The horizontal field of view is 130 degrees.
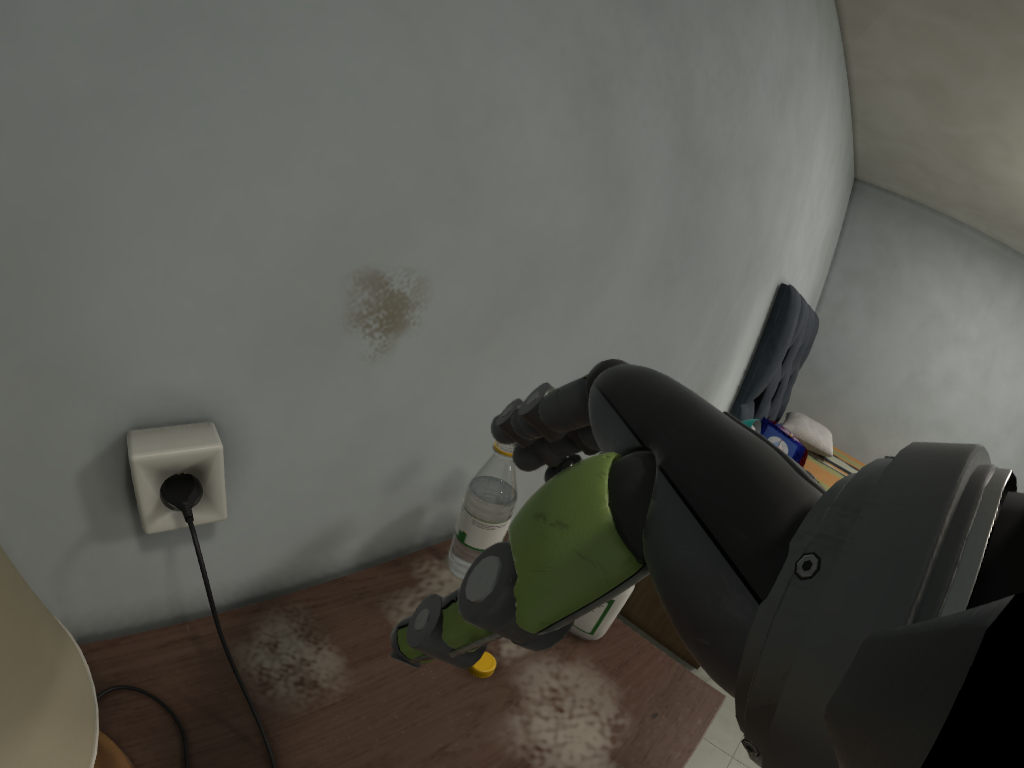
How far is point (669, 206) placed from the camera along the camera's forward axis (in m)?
0.699

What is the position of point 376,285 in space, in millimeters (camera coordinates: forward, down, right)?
(389, -89, -122)

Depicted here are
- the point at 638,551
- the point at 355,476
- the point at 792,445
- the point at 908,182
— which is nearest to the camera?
the point at 638,551

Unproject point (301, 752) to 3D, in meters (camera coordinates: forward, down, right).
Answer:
(0.279, 0.331, -0.189)

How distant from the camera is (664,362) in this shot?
970 mm

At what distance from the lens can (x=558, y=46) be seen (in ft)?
1.291

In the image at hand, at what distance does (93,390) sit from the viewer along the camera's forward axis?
0.234 meters

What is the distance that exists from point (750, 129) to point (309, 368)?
1030 millimetres

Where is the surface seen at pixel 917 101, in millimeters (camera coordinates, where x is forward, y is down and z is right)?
(1305, -1444, 2073)

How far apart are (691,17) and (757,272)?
3.085 ft

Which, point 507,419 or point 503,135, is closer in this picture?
point 507,419

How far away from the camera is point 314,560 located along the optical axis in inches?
18.70

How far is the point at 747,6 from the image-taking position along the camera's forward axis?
60.9cm

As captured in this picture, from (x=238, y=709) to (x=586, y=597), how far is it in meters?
0.429

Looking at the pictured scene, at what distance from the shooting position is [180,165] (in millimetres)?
224

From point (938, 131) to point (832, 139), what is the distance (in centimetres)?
83.7

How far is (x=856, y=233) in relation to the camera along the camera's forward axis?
282.5 cm

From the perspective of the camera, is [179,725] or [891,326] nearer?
[179,725]

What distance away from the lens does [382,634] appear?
1.454 ft

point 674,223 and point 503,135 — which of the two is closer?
point 503,135

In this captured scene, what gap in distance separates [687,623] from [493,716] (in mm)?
444

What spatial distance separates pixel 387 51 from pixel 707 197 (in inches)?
28.07

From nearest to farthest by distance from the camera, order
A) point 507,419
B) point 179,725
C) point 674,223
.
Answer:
point 507,419
point 179,725
point 674,223
